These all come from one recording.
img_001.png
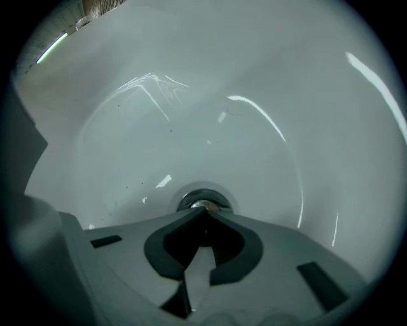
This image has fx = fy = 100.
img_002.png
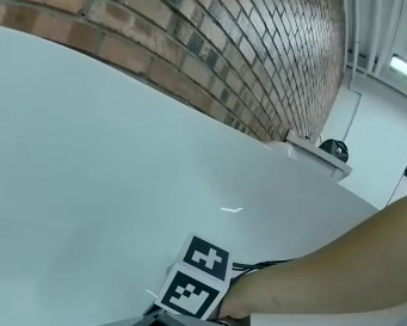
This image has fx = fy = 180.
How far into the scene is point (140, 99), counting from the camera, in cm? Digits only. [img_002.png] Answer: 30.6
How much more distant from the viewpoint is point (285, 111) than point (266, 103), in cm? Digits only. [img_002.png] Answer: 26.5
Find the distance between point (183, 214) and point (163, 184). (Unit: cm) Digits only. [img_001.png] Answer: 6.3
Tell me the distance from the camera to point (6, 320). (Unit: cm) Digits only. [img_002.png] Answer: 9.3
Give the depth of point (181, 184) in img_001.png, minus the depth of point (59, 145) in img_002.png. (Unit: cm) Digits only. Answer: -7.7
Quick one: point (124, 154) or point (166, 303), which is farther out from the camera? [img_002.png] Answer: point (124, 154)
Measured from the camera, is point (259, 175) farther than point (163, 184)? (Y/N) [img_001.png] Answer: N.
